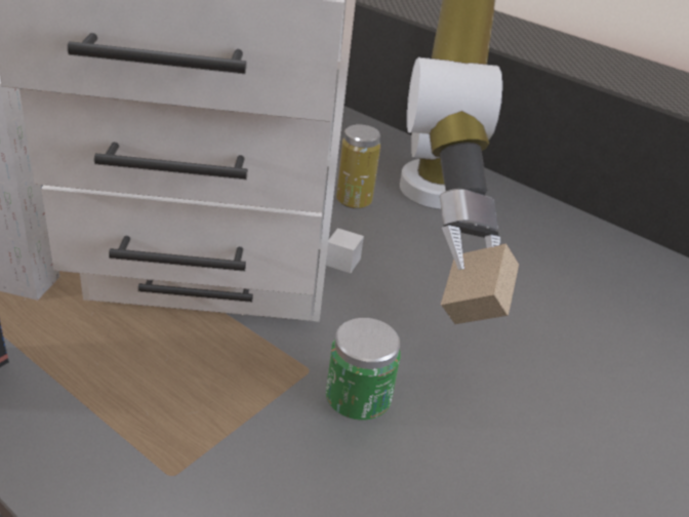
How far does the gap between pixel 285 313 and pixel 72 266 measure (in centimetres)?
28.1

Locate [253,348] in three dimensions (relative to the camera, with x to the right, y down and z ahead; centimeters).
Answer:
(-11.6, 11.5, 93.8)

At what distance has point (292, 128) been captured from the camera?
0.70m

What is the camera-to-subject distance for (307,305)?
0.96 metres

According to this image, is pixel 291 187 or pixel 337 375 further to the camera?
pixel 337 375

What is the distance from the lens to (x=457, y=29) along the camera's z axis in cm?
99.4

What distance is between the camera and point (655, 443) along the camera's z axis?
34.53 inches

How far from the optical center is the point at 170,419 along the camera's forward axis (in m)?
0.83

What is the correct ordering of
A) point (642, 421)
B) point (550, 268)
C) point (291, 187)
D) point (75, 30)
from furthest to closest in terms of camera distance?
point (550, 268), point (642, 421), point (291, 187), point (75, 30)

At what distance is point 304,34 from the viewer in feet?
2.00

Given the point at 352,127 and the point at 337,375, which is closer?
the point at 337,375

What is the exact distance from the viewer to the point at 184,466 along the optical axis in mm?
780

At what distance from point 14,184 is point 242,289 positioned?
0.30 m

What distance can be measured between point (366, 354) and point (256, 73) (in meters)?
0.33

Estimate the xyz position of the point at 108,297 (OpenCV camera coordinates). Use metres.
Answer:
(-0.310, 0.052, 0.963)

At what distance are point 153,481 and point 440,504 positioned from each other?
0.989ft

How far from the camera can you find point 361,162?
1.19 m
